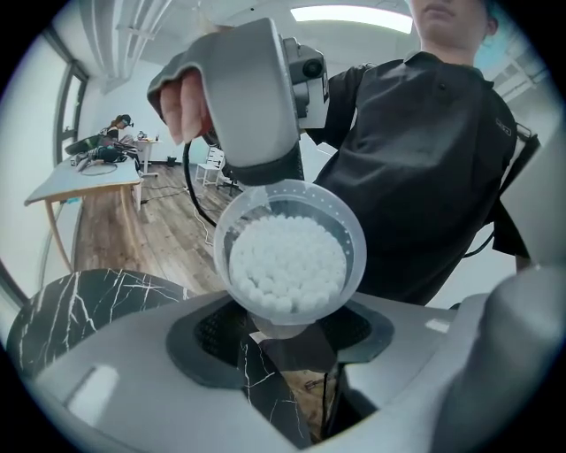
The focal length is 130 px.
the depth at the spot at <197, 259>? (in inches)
From where the picture was taken, the spot at <197, 259> is about 47.8 inches away.
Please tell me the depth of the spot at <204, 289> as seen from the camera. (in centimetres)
The depth of the spot at <204, 289> is 101.4 centimetres.
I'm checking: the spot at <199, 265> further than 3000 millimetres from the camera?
nope
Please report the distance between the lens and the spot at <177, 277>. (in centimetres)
From where the picture was taken, the spot at <177, 277> is about 96.8 centimetres away.
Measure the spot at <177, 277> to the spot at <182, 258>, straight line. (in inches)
Going straight from the spot at <177, 277> to the spot at <182, 258> covers 8.7 inches.
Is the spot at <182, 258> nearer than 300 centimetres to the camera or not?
yep
